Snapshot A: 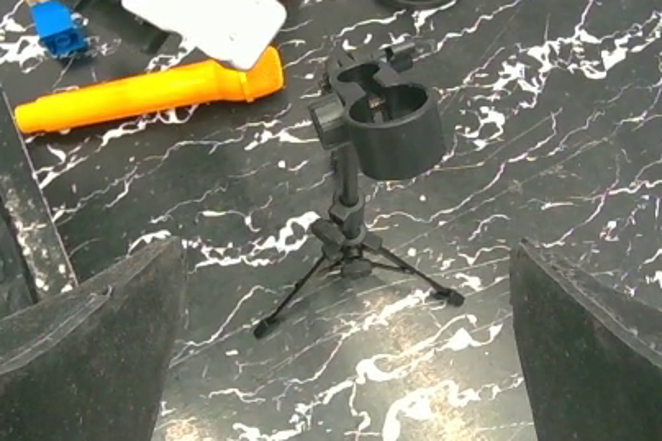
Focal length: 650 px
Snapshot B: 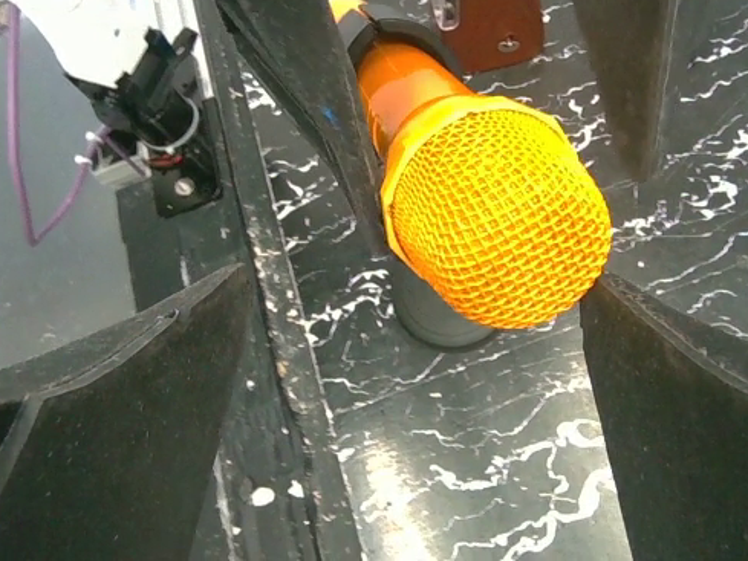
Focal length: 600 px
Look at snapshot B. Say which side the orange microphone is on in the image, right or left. right
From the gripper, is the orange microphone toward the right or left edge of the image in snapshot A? left
